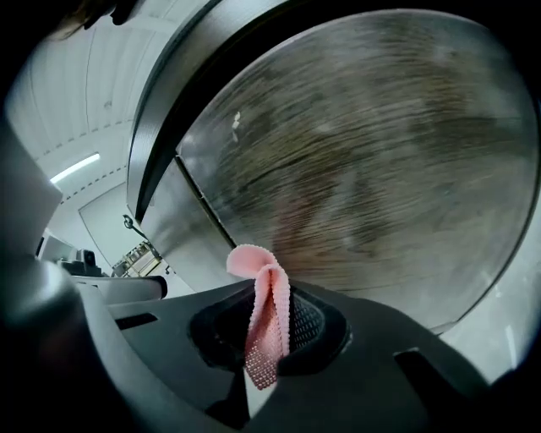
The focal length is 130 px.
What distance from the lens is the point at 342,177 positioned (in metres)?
0.064

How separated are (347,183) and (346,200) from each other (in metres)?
0.011

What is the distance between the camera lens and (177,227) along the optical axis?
0.558 feet

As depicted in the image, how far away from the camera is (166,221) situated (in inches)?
7.01

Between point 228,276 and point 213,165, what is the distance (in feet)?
0.540

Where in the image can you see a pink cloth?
[265, 317]

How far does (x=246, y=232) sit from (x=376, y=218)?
10.2cm

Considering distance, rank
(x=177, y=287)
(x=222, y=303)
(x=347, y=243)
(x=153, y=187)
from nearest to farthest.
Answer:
1. (x=222, y=303)
2. (x=347, y=243)
3. (x=153, y=187)
4. (x=177, y=287)

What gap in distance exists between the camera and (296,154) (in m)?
0.068

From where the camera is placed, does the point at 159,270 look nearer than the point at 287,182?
No

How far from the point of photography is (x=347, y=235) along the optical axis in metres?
0.080

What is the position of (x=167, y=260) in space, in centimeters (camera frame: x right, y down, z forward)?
(-31.1, 13.5, 31.4)

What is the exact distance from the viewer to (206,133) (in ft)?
0.261

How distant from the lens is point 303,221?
0.088 m

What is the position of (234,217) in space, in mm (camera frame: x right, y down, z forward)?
(-32, 1, 112)

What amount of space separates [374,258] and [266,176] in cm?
10.1

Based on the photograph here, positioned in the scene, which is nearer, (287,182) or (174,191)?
(287,182)

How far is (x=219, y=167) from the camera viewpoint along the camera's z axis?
0.091m
